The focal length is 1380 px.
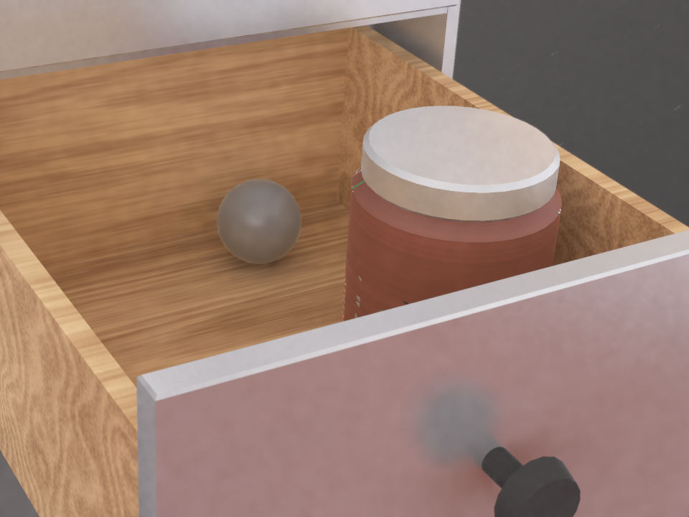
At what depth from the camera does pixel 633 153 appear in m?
1.128

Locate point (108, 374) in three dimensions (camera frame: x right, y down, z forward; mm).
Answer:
(-68, 34, 400)

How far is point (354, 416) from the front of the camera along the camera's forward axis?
15.53 inches

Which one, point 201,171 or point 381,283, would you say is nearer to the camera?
point 381,283

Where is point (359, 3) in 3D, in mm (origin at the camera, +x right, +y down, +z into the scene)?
(6, -106, 576)

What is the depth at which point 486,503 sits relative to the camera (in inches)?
17.52

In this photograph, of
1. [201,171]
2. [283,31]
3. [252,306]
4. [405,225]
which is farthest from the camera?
[201,171]

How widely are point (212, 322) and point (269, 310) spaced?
2.7 cm

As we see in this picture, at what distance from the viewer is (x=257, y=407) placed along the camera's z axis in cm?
37.3

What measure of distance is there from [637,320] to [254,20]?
20.6 centimetres

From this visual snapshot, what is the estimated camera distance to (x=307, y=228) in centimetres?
68.7

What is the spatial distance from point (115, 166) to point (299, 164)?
100 mm

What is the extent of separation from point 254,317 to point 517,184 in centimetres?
17.1

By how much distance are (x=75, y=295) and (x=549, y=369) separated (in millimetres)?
265

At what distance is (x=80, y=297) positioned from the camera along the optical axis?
61.8 centimetres

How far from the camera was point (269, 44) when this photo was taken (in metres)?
0.651

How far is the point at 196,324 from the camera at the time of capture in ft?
1.982

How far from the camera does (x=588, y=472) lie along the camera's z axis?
1.530 ft

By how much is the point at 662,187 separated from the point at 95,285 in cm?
57.8

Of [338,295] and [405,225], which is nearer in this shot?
[405,225]

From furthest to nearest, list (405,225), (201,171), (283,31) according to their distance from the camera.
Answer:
(201,171)
(283,31)
(405,225)

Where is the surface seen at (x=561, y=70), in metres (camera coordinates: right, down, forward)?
(0.201, -0.175, 1.281)

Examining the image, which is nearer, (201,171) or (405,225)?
(405,225)
